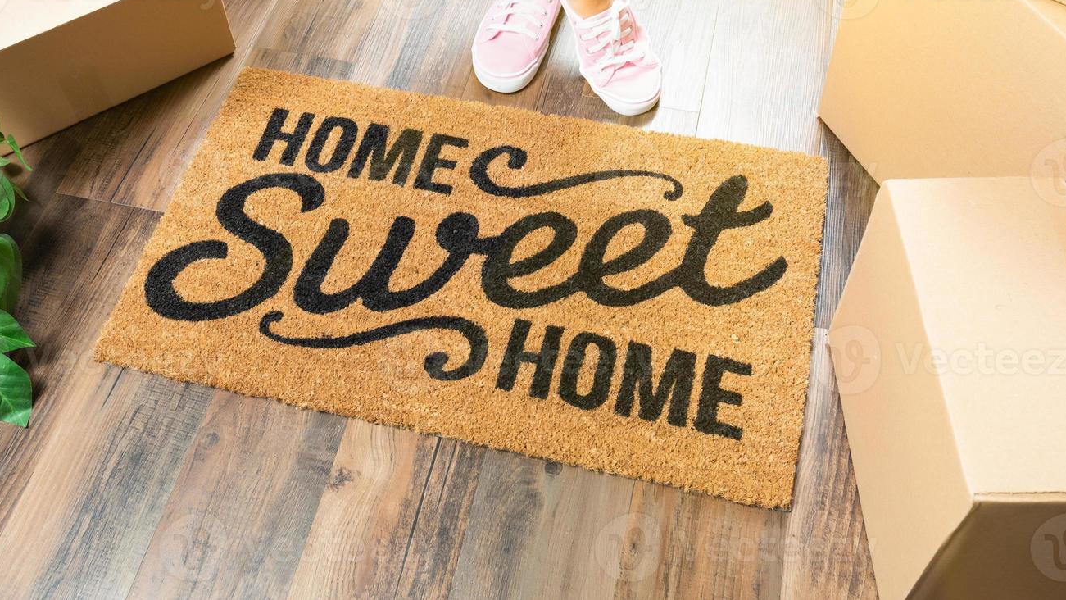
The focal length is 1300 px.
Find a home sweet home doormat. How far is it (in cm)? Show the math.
Position in the image: (493, 281)
Edges: (156, 233), (806, 329)
Size in the image = sqrt((806 - 156)**2 + (329 - 233)**2) = 657 px
True size ~ 67.3 cm
Distance from the camera = focal length * true size / size in the image = 1300 * 67.3 / 657 = 133.2 cm
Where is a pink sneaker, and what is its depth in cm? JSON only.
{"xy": [608, 43], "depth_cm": 147.8}
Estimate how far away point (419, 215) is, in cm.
138.4
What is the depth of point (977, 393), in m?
1.024
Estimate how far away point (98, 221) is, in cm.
140.2
